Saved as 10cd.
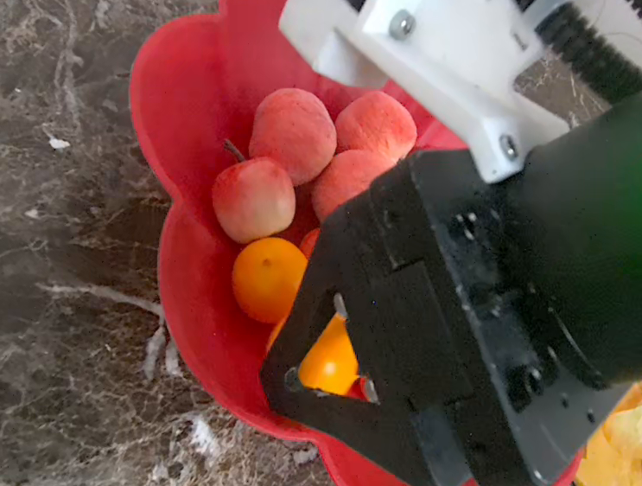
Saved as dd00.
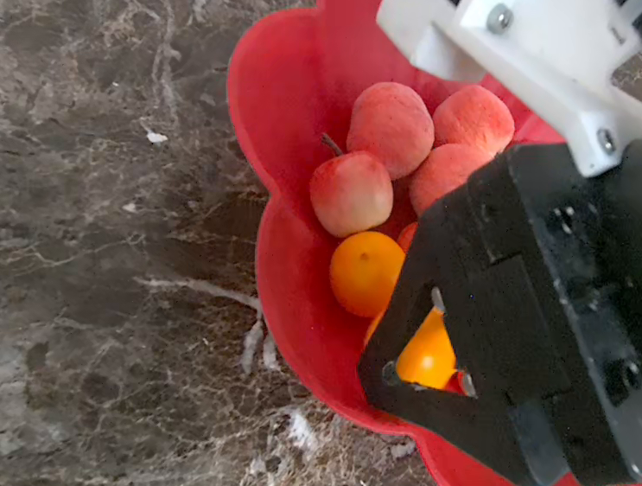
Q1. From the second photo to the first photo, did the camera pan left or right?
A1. Right.

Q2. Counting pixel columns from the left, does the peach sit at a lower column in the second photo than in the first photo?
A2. No.

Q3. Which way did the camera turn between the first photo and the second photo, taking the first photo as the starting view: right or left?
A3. Left.

